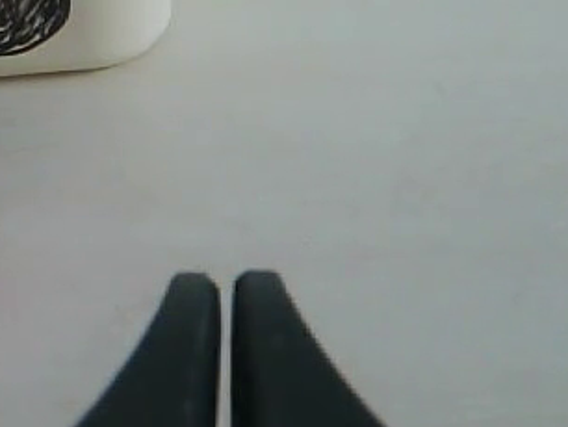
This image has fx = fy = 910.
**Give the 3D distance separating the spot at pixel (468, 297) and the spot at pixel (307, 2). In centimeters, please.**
22.8 centimetres.

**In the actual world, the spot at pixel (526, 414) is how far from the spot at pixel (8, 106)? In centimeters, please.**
26.4 centimetres.

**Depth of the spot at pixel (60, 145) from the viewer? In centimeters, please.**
40.3 centimetres.

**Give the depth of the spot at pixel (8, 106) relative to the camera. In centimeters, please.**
42.6 centimetres.

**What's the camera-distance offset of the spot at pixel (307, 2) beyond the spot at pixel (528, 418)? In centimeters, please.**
20.2 centimetres.

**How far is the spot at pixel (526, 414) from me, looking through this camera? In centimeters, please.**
30.4 centimetres.

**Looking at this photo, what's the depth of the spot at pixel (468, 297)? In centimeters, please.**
34.1 centimetres.

